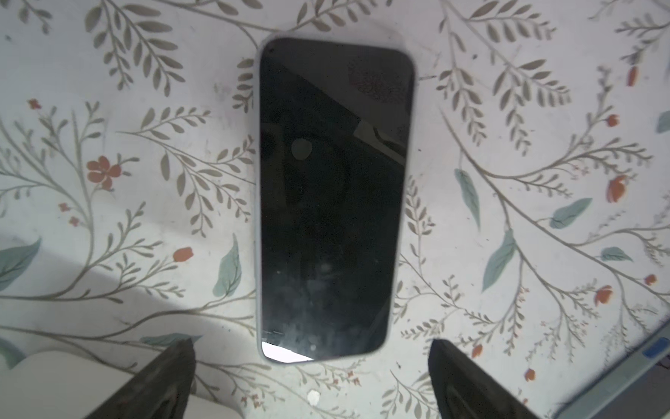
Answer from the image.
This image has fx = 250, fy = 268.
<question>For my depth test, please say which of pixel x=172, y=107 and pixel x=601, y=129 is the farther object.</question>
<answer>Pixel x=601, y=129.</answer>
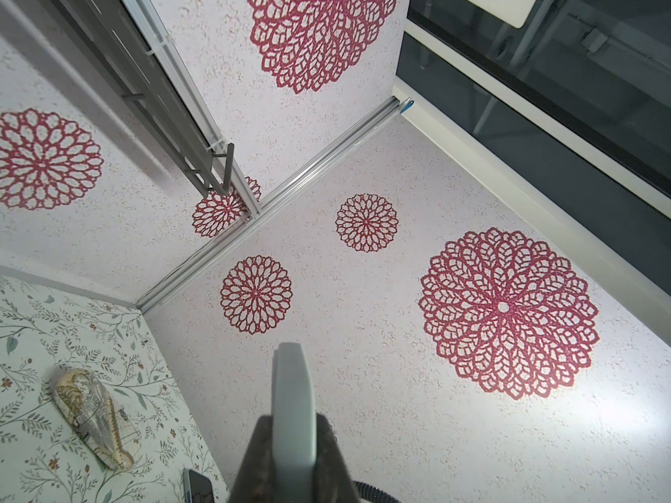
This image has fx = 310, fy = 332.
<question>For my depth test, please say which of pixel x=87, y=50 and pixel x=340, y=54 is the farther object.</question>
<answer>Pixel x=340, y=54.</answer>
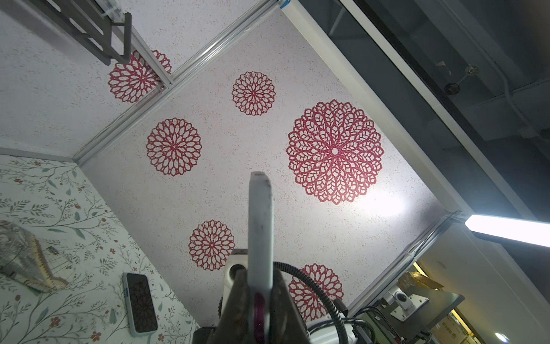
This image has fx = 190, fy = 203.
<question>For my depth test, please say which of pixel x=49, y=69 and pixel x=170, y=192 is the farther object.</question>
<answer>Pixel x=170, y=192.</answer>
